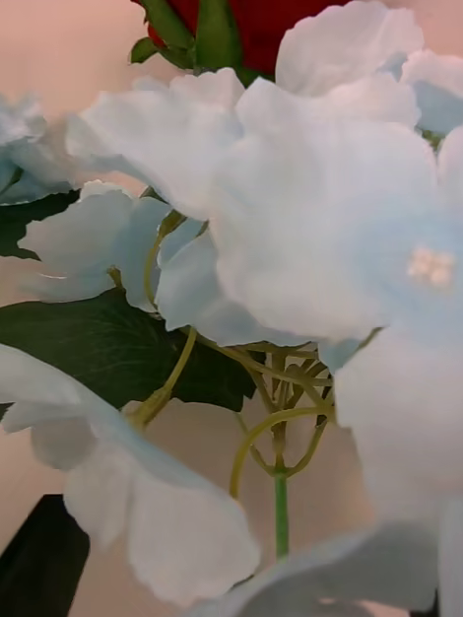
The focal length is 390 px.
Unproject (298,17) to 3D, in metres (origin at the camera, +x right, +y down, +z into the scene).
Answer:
(0.021, -0.090, 0.119)

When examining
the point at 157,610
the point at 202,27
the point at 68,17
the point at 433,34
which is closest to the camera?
the point at 202,27

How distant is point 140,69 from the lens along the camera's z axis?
0.191 m

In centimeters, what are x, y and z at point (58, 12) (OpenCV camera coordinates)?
(-9.8, -16.8, 21.7)

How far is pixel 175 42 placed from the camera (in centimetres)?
13.1

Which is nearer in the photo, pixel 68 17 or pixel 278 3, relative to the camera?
pixel 278 3

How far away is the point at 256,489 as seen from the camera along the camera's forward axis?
0.153 m

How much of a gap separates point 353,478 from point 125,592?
0.400ft

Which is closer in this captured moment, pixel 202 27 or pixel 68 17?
pixel 202 27

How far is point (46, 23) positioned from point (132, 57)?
10.5 cm

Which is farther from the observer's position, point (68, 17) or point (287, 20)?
point (68, 17)

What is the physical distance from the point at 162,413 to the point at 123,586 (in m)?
0.084

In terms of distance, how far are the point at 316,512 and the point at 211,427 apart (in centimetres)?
5.2

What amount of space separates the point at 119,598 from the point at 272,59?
9.13 inches

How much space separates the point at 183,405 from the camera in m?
0.169

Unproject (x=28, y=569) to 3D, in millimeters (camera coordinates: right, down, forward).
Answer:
(-42, 54, 79)

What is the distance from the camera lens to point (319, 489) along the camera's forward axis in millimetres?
144

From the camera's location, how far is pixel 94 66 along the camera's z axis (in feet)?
0.668

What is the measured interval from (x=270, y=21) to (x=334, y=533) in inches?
6.82

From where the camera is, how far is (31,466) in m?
0.204

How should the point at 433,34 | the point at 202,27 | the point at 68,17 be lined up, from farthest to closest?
the point at 68,17
the point at 433,34
the point at 202,27

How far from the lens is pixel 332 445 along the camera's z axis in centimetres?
14.3

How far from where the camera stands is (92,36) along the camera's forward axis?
0.206 metres
